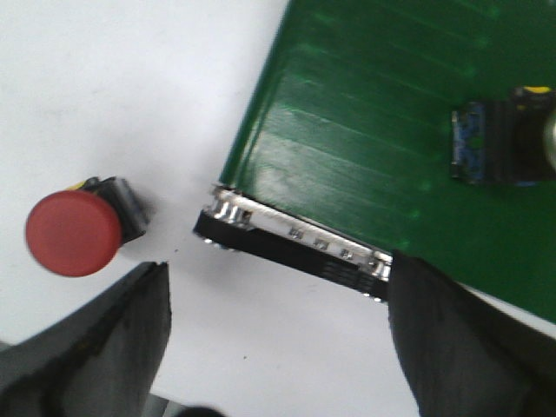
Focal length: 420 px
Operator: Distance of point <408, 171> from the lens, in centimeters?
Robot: 20.8cm
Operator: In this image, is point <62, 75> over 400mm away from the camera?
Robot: no
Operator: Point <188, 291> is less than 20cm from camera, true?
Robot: no
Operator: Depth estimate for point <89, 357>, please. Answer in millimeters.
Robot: 72mm
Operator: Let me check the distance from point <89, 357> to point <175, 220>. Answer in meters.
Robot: 0.194m
